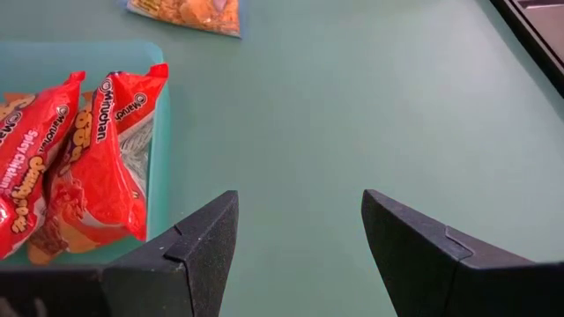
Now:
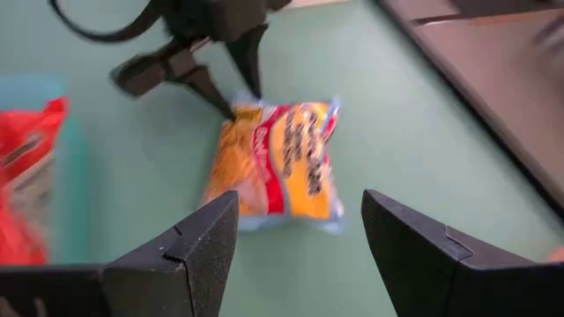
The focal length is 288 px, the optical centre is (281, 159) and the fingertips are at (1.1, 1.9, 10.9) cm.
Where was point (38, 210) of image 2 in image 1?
[137, 162]
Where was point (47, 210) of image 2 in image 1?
[143, 162]
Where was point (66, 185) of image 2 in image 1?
[158, 142]
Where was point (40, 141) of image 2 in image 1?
[144, 102]
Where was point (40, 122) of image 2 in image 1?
[146, 85]
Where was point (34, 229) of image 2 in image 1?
[134, 179]
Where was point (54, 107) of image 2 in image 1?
[156, 72]
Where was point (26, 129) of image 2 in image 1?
[134, 91]
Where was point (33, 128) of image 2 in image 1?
[139, 90]
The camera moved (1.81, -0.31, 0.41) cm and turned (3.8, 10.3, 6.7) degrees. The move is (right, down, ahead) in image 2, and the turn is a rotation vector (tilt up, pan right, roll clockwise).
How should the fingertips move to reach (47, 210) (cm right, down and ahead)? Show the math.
In image 1: (143, 162)
Lens distortion: small, but there's too little parallax to triangulate reliably
Estimated depth ≈ 20.3 cm
Right of the camera ≈ -16.8 cm
Down from the camera ≈ 3.6 cm
From the fingertips = (right, down, depth) − fingertips = (-16.8, 3.6, 20.3) − (1.1, 1.9, 10.9) = (-17.9, 1.7, 9.4) cm
Between the fingers? no
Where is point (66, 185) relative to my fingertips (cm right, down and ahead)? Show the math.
In image 1: (158, 142)
Lens distortion: small, but there's too little parallax to triangulate reliably
Estimated depth ≈ 23.1 cm
Right of the camera ≈ -17.5 cm
Down from the camera ≈ 2.1 cm
From the fingertips = (right, down, depth) − fingertips = (-17.5, 2.1, 23.1) − (1.1, 1.9, 10.9) = (-18.6, 0.2, 12.2) cm
Between the fingers? no
